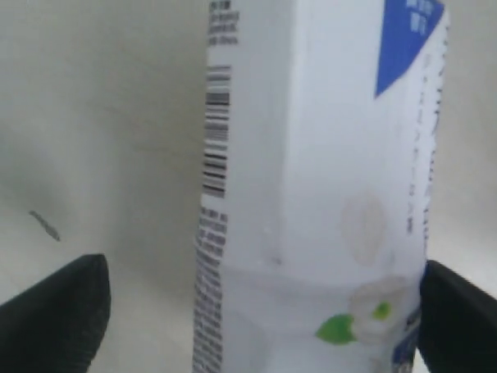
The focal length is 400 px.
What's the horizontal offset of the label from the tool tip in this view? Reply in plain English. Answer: For the label: 0.4 inches to the right.
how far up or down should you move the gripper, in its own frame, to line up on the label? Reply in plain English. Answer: A correction of 1.6 inches up.
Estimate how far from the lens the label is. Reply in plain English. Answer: It's roughly 3.3 inches from the lens.
